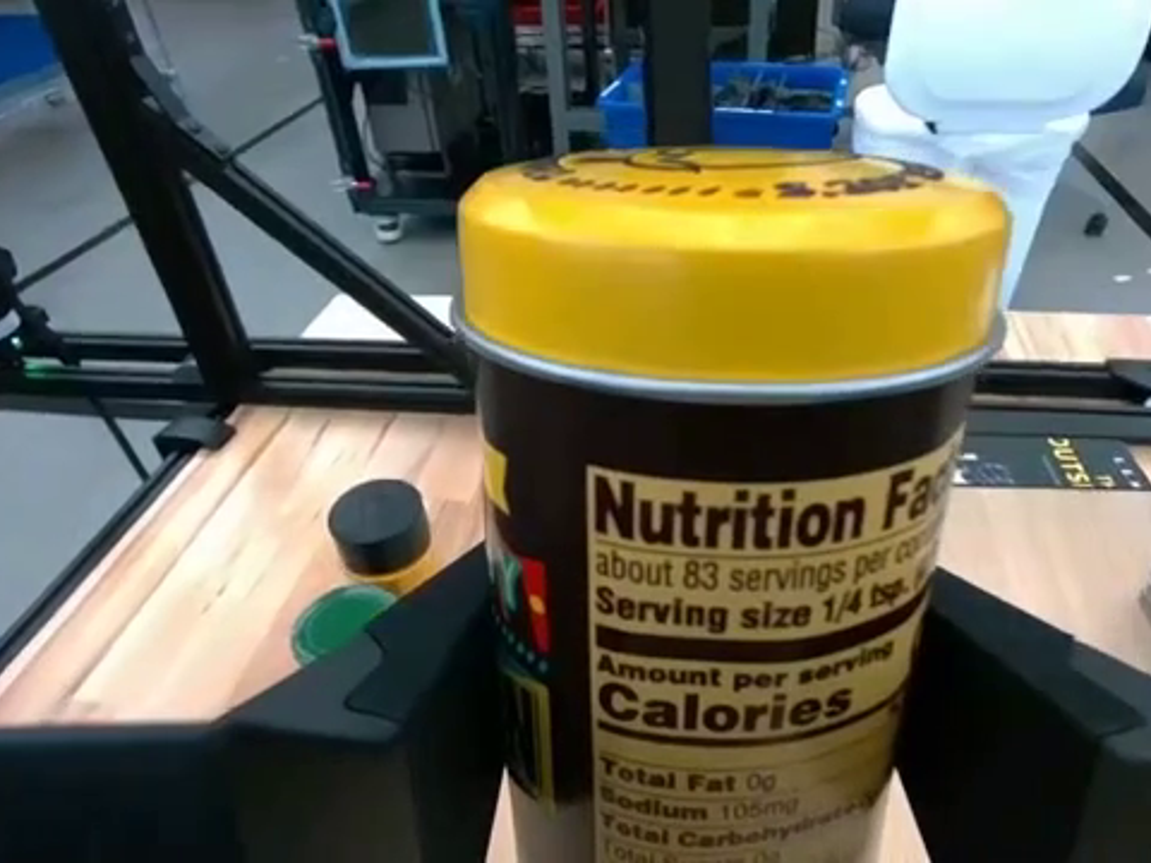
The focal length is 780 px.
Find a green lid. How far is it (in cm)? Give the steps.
Location: (348, 607)
Opposite edges: (294, 656), (370, 587)
Size in pixels = √((370 - 294)² + (656 - 587)²) = 103 px
True size ≈ 4.0 cm
Depth = focal length · true size / size in pixels = 780 · 4.0 / 103 = 30.3 cm
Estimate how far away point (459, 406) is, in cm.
61.2
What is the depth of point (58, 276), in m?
2.74
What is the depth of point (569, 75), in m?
2.39
